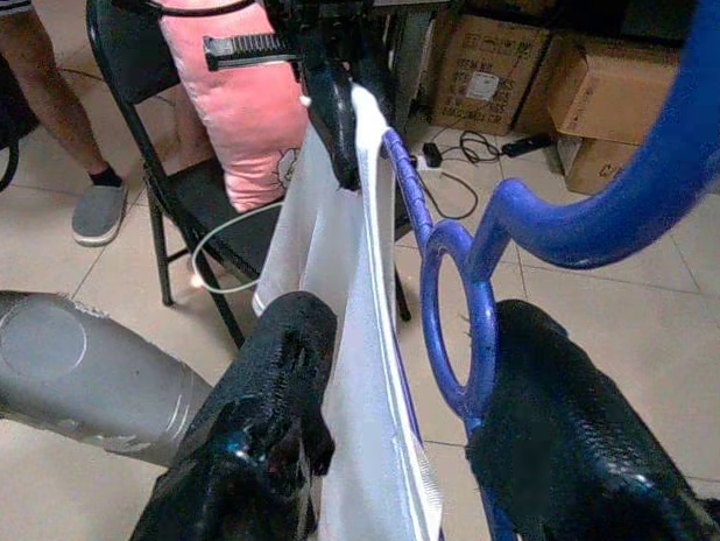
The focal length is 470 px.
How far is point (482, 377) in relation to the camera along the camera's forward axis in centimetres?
7.7

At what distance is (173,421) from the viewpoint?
0.384 metres

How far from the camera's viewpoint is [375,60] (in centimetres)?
23.5

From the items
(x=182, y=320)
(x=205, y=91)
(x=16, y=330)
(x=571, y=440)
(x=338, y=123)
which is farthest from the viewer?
(x=182, y=320)

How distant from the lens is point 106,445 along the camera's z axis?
359 millimetres

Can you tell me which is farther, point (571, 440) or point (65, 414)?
point (65, 414)

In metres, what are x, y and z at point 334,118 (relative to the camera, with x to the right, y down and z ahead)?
(-0.011, -0.067, 0.206)

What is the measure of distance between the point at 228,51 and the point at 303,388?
8.92 inches

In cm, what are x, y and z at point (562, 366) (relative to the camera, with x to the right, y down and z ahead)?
(3.0, 1.4, 6.9)

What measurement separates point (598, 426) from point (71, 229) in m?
1.436

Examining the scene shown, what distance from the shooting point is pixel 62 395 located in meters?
0.311

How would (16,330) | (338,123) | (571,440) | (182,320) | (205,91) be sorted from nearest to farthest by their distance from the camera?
(571,440) → (338,123) → (16,330) → (205,91) → (182,320)

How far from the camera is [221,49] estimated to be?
242mm

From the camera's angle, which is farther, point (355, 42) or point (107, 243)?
point (107, 243)

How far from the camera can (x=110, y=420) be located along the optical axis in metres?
0.341

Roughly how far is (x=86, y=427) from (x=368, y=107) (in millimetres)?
299

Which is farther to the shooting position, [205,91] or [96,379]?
[205,91]

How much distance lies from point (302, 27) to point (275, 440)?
0.213 metres

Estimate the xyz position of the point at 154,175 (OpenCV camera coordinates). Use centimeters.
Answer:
(-34.9, -16.1, 78.8)

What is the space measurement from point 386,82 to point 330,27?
0.123 feet

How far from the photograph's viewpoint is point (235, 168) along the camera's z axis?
0.816 m

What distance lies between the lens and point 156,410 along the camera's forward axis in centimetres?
36.9
